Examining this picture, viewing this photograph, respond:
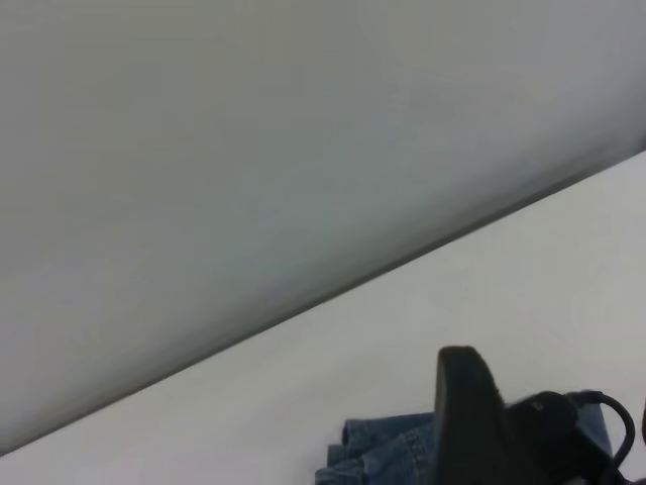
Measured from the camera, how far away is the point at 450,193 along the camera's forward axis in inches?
26.18

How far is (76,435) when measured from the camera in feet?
1.817

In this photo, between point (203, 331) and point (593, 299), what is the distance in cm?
37.6

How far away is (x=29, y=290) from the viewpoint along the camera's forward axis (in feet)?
1.625

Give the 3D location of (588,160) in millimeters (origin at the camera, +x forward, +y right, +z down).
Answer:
(747, 310, -107)

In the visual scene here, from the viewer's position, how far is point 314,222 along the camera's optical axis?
596 millimetres

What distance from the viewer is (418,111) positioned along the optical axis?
55.2cm

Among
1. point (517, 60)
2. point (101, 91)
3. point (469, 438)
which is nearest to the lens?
point (469, 438)

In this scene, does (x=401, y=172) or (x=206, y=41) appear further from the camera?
(x=401, y=172)

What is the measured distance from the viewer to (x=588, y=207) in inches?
25.14

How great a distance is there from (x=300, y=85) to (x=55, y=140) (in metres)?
0.178

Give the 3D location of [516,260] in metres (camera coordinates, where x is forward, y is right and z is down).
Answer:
(0.603, 0.181, 0.010)

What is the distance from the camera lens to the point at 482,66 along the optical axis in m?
0.550

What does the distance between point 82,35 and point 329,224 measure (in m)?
0.297

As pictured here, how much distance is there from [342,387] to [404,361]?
59 millimetres

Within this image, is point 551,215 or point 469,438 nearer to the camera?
point 469,438

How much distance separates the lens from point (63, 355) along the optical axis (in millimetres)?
568

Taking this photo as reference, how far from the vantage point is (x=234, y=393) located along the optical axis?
1.826 feet

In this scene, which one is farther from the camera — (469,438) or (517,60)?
(517,60)

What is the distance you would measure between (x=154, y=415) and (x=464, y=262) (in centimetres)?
32.5

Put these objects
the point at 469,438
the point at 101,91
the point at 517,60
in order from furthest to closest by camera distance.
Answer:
1. the point at 517,60
2. the point at 101,91
3. the point at 469,438

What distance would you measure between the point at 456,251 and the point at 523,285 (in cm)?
7.6

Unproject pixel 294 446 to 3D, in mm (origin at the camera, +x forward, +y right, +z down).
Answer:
(511, -29, 162)
